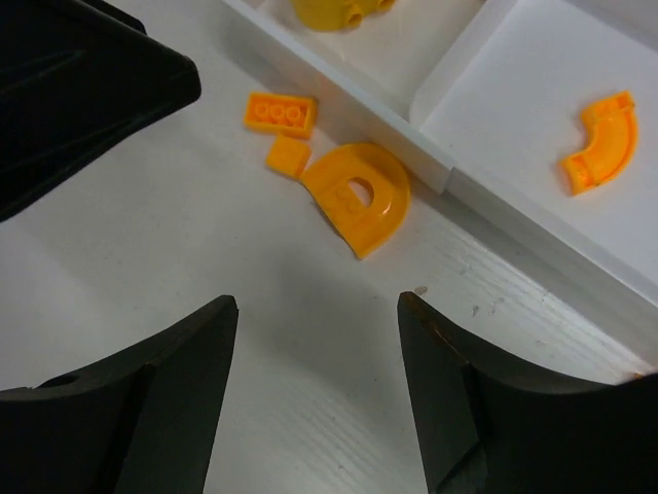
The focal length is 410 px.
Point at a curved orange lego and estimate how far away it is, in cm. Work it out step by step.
Position in the image: (609, 118)
Opposite edges: (587, 107), (615, 176)
Apparent span = √((615 − 587)² + (176 − 107)²) = 74 px
Actual span ≈ 3.0 cm
Depth = focal length × actual span ÷ apparent span = 410 × 3.0 ÷ 74 = 16.6 cm
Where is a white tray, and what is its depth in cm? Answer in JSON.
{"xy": [474, 87], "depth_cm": 18.0}
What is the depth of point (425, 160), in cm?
15.2
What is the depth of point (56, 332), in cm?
21.4
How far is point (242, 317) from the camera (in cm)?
19.6
